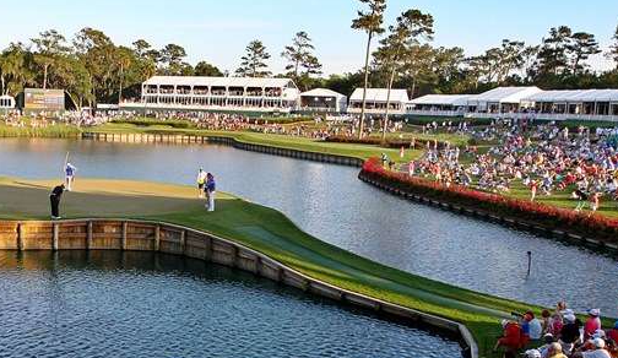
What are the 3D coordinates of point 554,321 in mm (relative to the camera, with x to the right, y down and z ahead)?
(6005, 3581, 19304)

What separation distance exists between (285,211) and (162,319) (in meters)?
23.4

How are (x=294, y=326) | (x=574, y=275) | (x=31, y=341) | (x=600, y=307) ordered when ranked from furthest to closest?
(x=574, y=275) → (x=600, y=307) → (x=294, y=326) → (x=31, y=341)

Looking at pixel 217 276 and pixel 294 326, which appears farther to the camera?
pixel 217 276

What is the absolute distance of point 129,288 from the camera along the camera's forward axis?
2583cm

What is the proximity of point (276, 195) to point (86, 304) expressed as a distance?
1188 inches

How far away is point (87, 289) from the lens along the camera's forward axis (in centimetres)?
2514

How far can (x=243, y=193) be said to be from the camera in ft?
174

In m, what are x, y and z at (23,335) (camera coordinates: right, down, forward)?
(-8.18, 4.53, 19.68)

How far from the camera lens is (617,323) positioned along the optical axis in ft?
67.2

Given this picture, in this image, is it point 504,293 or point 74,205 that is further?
point 74,205

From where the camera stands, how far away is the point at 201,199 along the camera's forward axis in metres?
40.1

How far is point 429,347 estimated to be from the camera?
2166cm

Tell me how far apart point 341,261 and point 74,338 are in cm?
1323

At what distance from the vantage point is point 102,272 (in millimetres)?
27725

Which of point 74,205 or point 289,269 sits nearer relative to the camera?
point 289,269

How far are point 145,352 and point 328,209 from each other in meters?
29.3

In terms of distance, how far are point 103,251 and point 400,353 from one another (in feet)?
50.2

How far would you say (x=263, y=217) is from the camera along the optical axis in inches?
1435

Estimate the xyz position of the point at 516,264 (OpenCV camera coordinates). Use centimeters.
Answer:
(904, 382, 3417)

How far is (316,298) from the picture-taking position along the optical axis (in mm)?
25972

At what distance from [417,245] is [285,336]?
16.7 m

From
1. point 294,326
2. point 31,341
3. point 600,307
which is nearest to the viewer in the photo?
point 31,341
